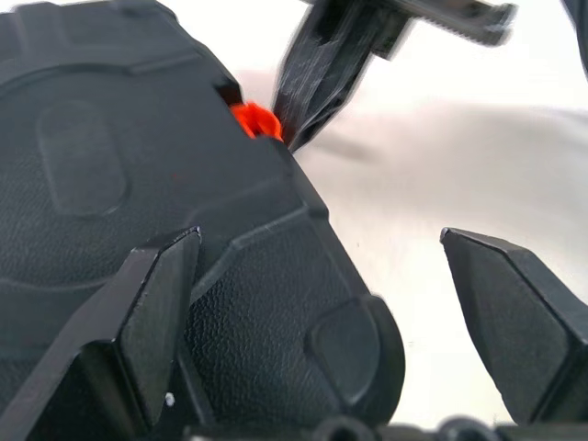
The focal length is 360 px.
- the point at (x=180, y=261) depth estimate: 8.5 centimetres
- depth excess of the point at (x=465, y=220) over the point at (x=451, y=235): 8.5 centimetres
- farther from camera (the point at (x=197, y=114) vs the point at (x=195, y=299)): the point at (x=197, y=114)
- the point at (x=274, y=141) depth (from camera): 13.7 centimetres
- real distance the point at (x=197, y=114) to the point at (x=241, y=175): 3.4 centimetres
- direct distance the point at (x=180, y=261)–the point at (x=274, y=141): 6.8 centimetres
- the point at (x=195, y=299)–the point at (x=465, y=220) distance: 14.3 centimetres
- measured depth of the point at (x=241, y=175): 12.4 centimetres
